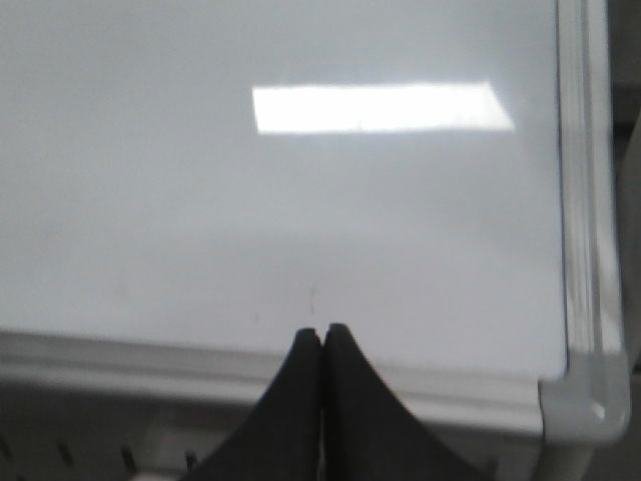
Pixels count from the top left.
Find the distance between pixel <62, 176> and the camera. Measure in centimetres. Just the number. 21.5
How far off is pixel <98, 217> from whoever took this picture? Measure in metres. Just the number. 0.210
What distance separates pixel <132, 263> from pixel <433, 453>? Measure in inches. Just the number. 6.6
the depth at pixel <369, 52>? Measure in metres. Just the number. 0.218
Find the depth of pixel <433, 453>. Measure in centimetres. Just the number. 6.6
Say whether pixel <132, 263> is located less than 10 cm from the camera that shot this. No
